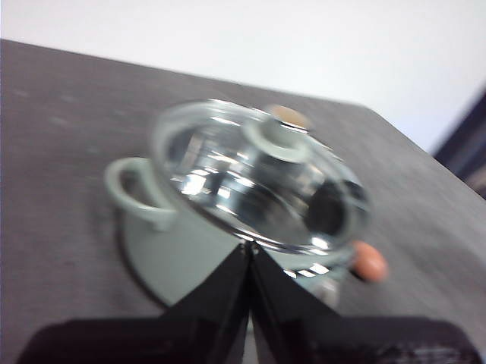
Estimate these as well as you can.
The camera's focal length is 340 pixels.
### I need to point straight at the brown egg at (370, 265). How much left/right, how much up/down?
166 millimeters right and 201 millimeters down to line up with the brown egg at (370, 265).

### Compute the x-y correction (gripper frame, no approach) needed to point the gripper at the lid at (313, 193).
The alignment correction needed for the lid at (313, 193) in the tool frame is 81 millimeters right and 93 millimeters down.

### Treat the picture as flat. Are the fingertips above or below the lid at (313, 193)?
In the picture, the fingertips are below the lid at (313, 193).

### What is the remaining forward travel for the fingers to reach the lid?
Estimated 286 millimeters.

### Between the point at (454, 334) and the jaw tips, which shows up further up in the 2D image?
The jaw tips are further up in the 2D image.

